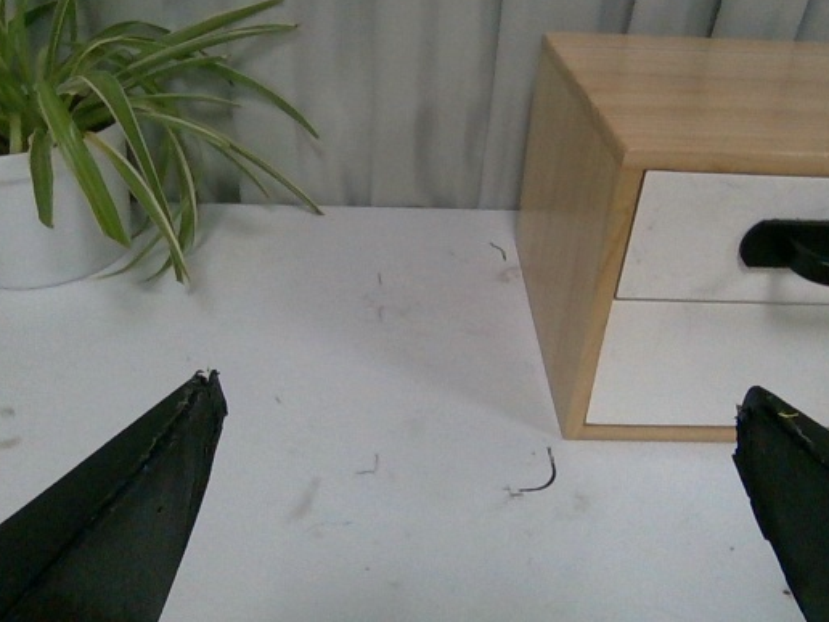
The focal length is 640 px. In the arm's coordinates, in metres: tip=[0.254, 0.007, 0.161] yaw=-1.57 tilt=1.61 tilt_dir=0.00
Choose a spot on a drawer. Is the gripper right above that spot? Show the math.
Drawer: at (694, 229)
Spot straight below the gripper: below the image
Gap right in the image: about 0.146 m
Gap up in the image: about 0.224 m
Image right, in the arm's axes = (cos(yaw), sin(yaw)) = (cos(-1.57), sin(-1.57)) = (0.001, -1.000)
Image up, in the arm's axes = (-sin(yaw), cos(yaw)) = (1.000, 0.001)
Move = gap right * image right + gap up * image up = 0.146 * (0.001, -1.000) + 0.224 * (1.000, 0.001) = (0.224, -0.146) m
New position = tip + move = (0.254, 0.007) + (0.224, -0.146) = (0.478, -0.139) m
Length of the move = sqrt(0.224^2 + (-0.146)^2) = 0.267 m
Lined up (within 0.02 m)? 0.267 >= 0.02, so no
